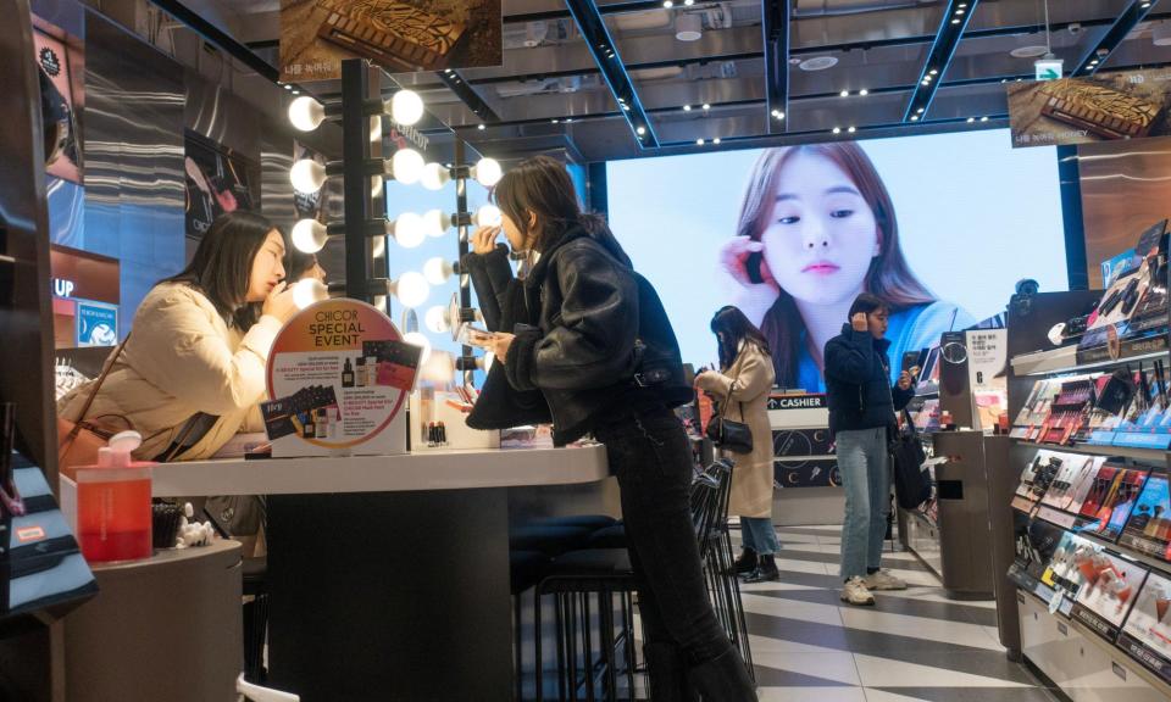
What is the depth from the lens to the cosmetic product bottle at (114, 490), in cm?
126.4
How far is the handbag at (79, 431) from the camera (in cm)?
224.6
